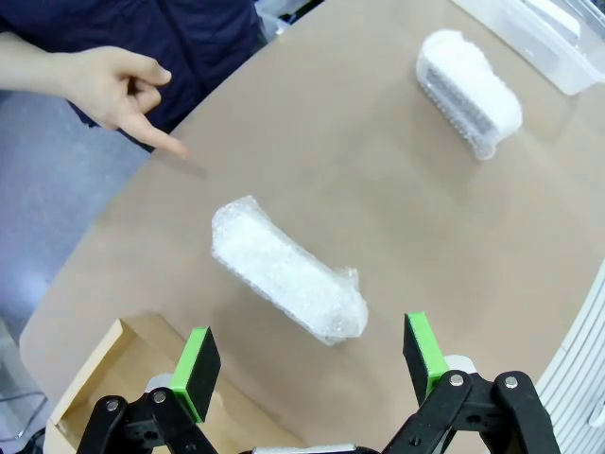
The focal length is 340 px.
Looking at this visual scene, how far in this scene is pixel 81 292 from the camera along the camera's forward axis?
0.39 meters

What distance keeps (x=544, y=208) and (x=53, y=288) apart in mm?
702

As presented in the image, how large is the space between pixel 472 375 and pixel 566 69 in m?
0.54

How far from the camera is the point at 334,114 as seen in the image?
1.384ft

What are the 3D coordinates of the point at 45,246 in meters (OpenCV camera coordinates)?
(-1.244, 0.066, 1.318)

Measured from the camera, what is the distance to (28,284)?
4.212ft

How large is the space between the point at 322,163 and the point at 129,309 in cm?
30.5

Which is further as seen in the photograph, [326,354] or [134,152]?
[134,152]

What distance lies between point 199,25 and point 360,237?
0.39 meters

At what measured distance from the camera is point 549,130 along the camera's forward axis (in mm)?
420

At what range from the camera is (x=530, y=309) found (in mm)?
381

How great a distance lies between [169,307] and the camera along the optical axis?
0.39 m

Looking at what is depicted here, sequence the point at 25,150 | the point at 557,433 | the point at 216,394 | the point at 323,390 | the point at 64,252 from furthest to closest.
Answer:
1. the point at 25,150
2. the point at 64,252
3. the point at 557,433
4. the point at 323,390
5. the point at 216,394

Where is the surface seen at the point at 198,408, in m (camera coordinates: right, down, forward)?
(-0.038, 0.062, 0.107)

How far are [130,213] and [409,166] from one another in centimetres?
36.0

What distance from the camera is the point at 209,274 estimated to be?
392mm

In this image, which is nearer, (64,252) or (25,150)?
(64,252)

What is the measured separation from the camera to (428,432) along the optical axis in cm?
7.3

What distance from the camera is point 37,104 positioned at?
1.48 m

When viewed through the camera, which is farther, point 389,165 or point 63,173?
point 63,173

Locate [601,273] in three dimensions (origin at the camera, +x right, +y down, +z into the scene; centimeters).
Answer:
(61.3, 8.5, 51.5)

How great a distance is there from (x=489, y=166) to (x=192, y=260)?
0.40 meters

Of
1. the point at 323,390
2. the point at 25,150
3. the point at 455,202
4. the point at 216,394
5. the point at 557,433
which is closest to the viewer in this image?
the point at 216,394
